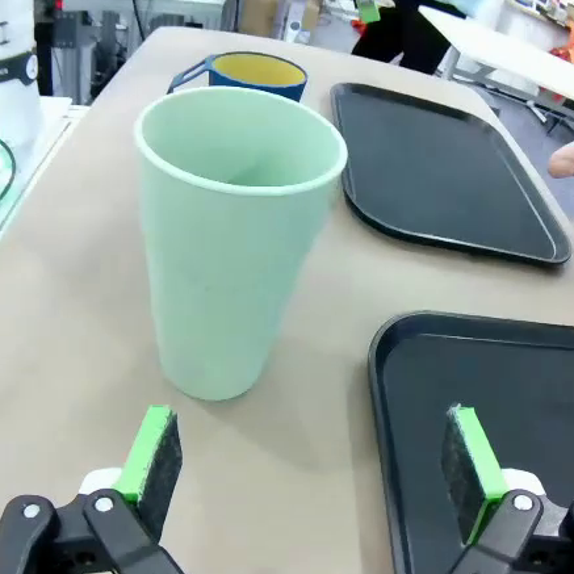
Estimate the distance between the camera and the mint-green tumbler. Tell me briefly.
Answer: It's about 240 mm away.
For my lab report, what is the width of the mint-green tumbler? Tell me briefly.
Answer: 73 mm or so.
